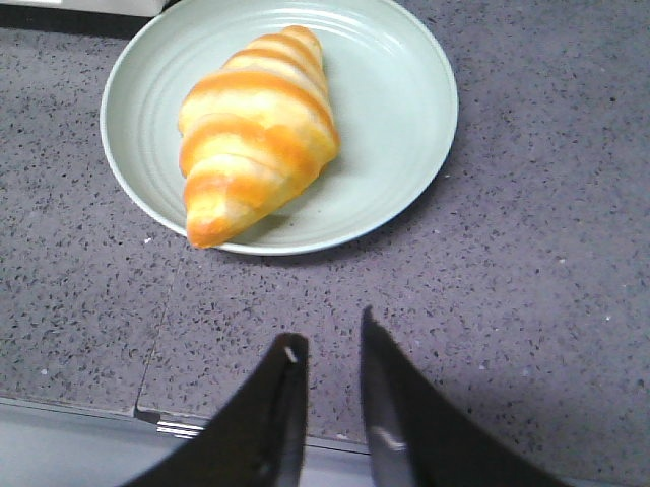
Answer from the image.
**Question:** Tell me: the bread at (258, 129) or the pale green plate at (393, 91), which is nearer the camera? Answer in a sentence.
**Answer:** Between the bread at (258, 129) and the pale green plate at (393, 91), the one that comes first in depth is the bread.

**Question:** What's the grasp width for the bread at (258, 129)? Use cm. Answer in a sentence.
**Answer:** The bread at (258, 129) has a width of 7.6 centimeters.

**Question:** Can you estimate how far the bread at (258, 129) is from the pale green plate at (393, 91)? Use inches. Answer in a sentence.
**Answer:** Between the pale green plate at (393, 91) and the bread at (258, 129), the distance is 4.5 inches.

